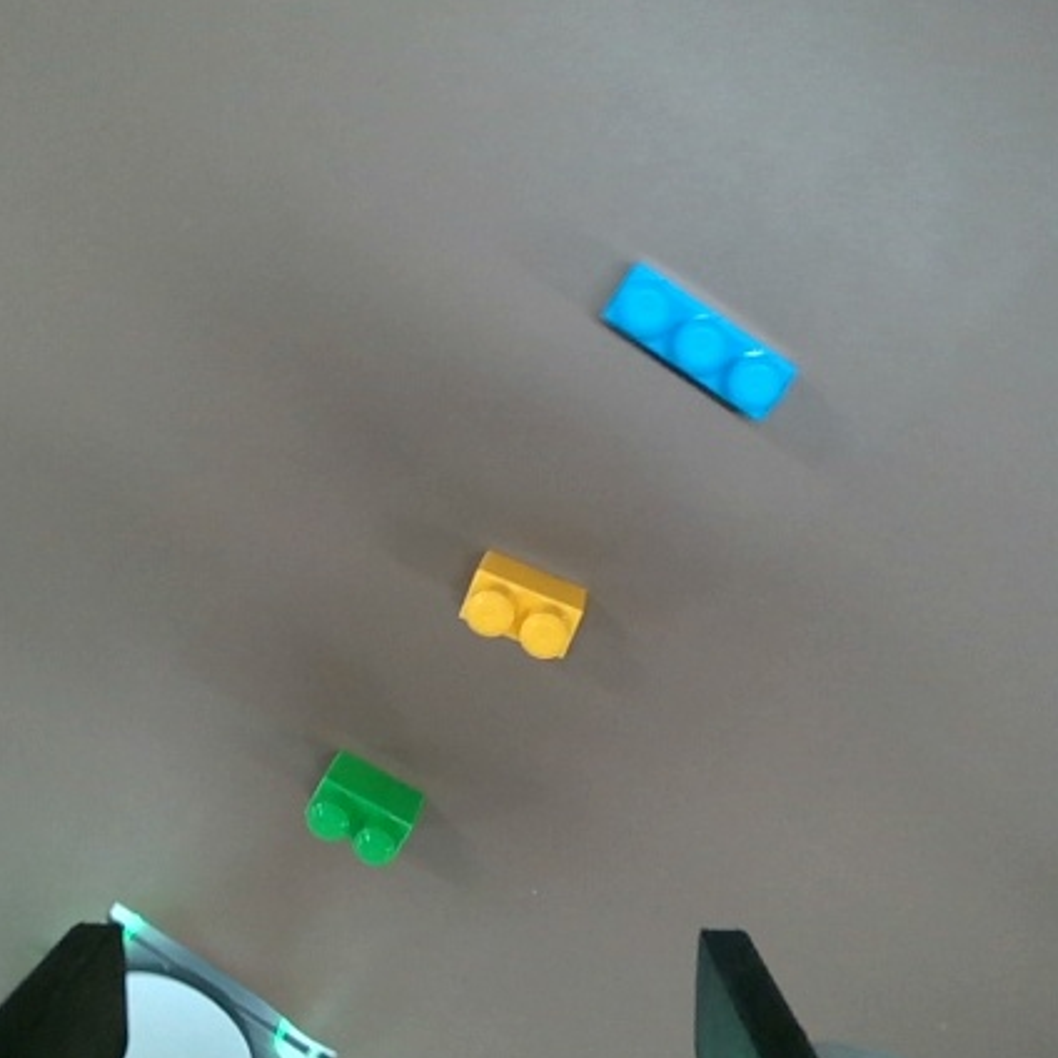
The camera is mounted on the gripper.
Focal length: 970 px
### Find the true width of the green two-stud brick. Round it.
About 6 cm.

### Report the longest visible dimension of the block near (727, 360). Round it.
around 9 cm

### Please work out how wide the block near (727, 360) is. Round it.
roughly 3 cm

